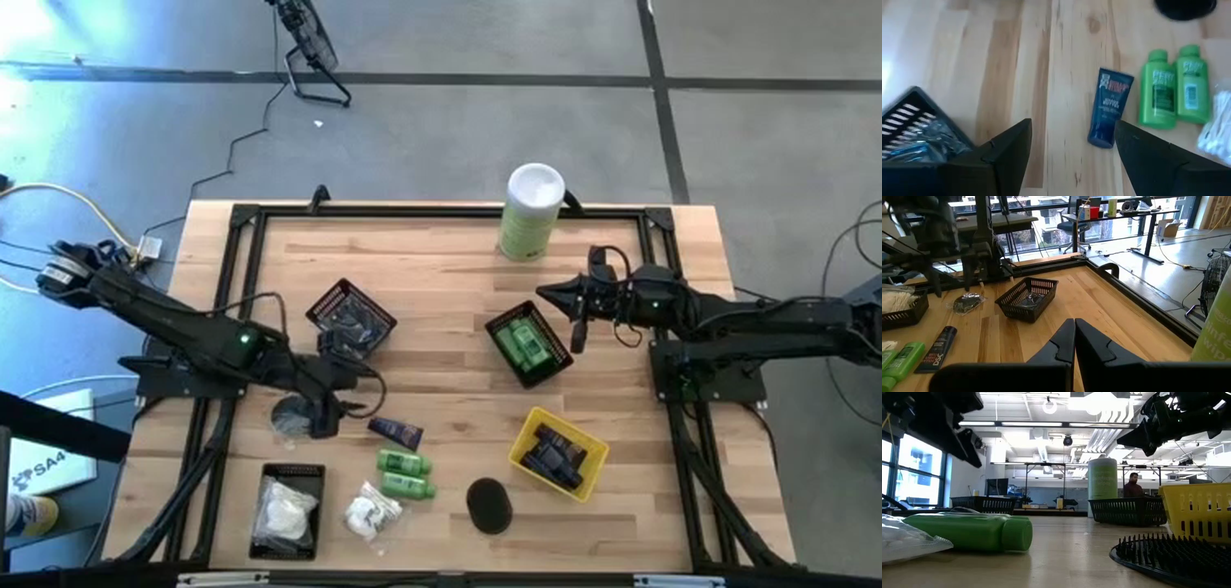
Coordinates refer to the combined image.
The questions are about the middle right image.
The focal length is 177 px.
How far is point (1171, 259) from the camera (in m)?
2.904
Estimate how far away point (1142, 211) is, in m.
2.467
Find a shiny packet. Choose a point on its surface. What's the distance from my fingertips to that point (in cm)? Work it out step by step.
Where the fingertips would meet: pixel (1077, 324), depth ~ 10.9 cm
Shiny packet: pixel (966, 302), depth ~ 52.5 cm
Ahead = object depth - fingertip depth = 52.5 - 10.9 = 41.6 cm
Right of the fingertips ~ -28.9 cm
Down from the fingertips ~ 0.6 cm
Distance = sqrt(ahead**2 + right**2 + down**2) = sqrt(41.6**2 + (-28.9)**2 + 0.6**2) = 50.7 cm
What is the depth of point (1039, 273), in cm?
69.4
